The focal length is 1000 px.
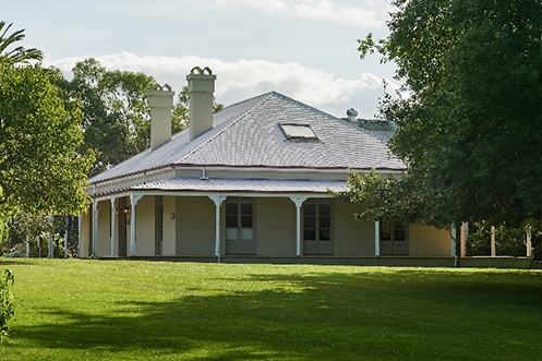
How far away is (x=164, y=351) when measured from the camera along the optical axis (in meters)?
9.38

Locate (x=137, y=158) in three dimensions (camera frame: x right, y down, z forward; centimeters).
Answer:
(-620, -102, 4703)

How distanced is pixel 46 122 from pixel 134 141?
3265 cm

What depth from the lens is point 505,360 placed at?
9.43 m

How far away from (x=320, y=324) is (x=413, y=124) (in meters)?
10.0

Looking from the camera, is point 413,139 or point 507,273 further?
point 507,273

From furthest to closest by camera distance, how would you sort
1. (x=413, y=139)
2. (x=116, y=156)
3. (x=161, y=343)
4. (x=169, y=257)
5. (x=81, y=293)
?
(x=116, y=156) → (x=169, y=257) → (x=413, y=139) → (x=81, y=293) → (x=161, y=343)

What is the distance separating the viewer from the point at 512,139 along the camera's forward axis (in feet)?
56.2

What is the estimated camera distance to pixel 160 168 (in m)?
37.6

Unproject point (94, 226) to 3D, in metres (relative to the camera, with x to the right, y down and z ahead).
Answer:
(-7.90, 2.05, 45.23)

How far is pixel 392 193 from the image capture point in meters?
23.7

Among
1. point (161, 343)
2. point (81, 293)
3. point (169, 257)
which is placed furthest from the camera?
point (169, 257)

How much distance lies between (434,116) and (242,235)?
17960 mm

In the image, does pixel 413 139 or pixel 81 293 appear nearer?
pixel 81 293

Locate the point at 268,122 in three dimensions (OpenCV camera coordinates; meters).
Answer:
(-0.09, -2.33, 40.49)

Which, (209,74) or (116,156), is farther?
(116,156)

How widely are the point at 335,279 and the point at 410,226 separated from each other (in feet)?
56.8

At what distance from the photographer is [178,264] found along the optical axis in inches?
1056

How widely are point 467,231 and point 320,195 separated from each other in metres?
7.75

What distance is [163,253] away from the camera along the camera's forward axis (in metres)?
37.4

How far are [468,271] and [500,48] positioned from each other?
14.7 meters

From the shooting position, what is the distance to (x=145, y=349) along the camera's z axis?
9.48 m

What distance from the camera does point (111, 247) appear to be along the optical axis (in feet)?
137
